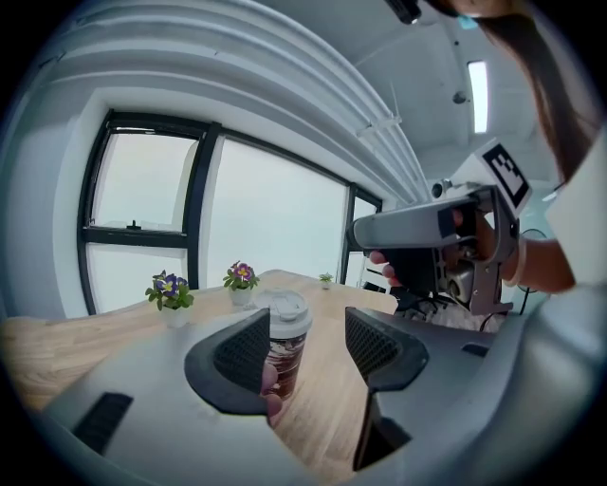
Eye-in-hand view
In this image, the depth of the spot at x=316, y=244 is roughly 1603 millimeters.
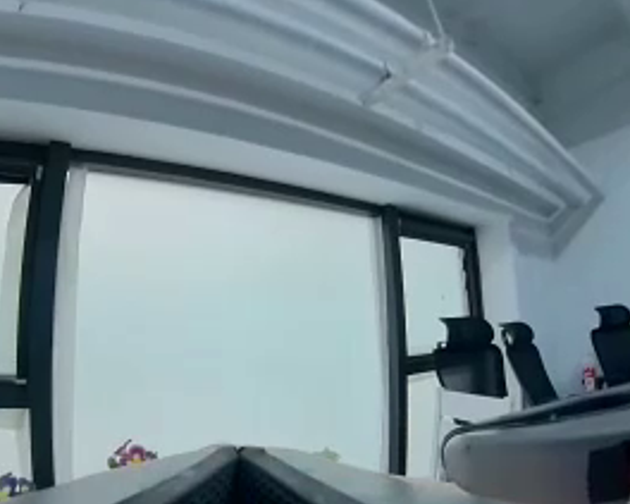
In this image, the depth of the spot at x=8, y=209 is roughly 968 millimeters.
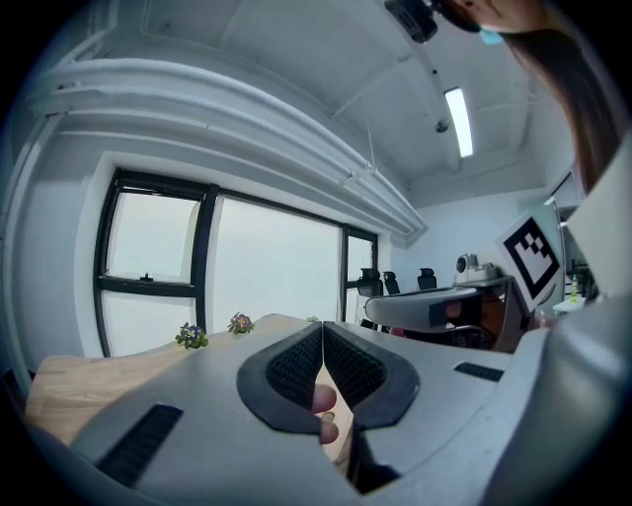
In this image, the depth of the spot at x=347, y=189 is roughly 1580 millimeters.
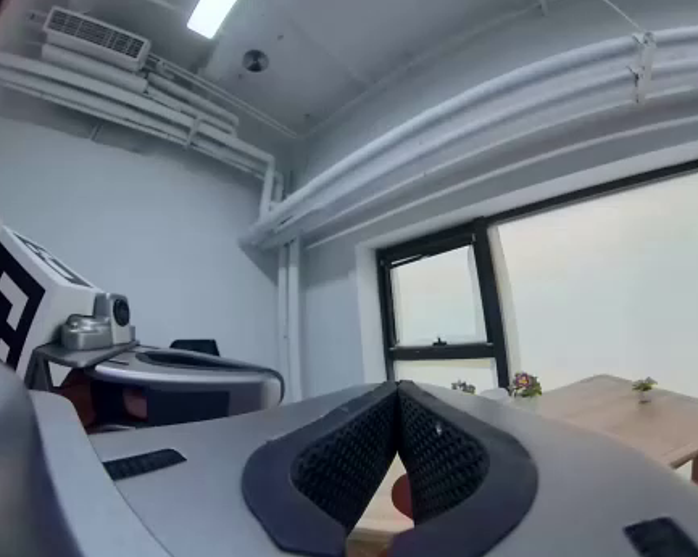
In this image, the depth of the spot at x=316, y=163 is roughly 2367 millimeters.
